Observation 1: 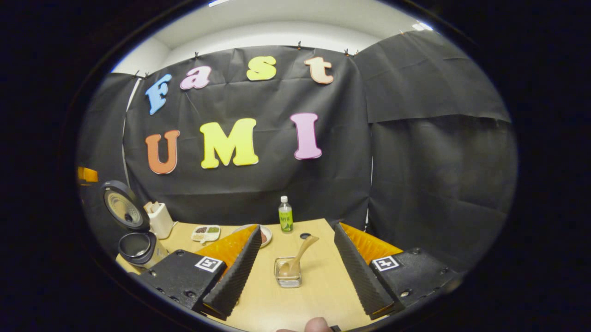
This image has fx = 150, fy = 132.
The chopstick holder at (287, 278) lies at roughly 29.7cm from the camera.
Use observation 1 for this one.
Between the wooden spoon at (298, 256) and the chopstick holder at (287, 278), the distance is 8.5cm.
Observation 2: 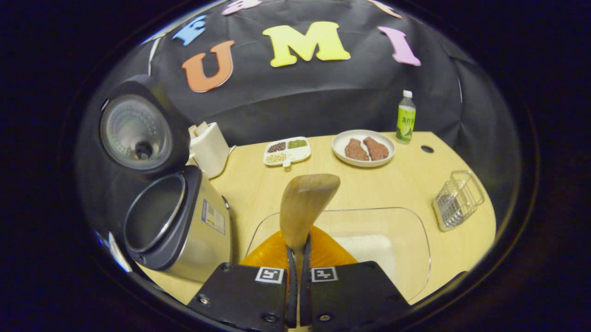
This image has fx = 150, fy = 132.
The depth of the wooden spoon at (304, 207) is 8.8cm.
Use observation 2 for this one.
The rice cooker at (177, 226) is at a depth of 12.3cm.
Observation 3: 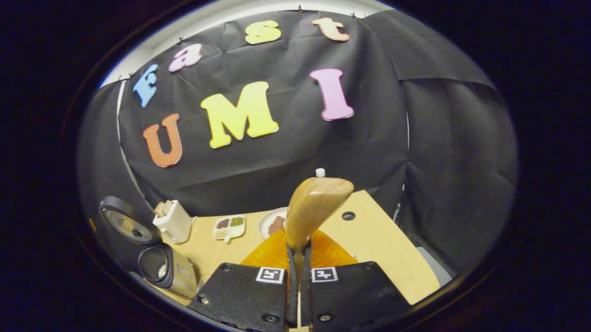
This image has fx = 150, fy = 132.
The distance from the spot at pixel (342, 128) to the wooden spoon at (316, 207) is 69.4cm.
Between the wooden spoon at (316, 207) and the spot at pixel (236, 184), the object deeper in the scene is the spot at pixel (236, 184).
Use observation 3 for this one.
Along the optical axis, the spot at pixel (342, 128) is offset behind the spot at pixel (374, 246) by 33.6cm.
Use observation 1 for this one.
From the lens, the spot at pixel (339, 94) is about 87.2cm away.
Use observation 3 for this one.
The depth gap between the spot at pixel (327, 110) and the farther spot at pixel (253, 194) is 10.6cm.
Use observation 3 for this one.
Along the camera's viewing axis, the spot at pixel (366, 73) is 58.6cm out.
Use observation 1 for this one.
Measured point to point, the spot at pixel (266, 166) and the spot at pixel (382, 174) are 73.7cm apart.
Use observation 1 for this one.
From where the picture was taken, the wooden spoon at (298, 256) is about 35.3cm away.
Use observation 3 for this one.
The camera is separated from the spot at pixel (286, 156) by 71.1cm.
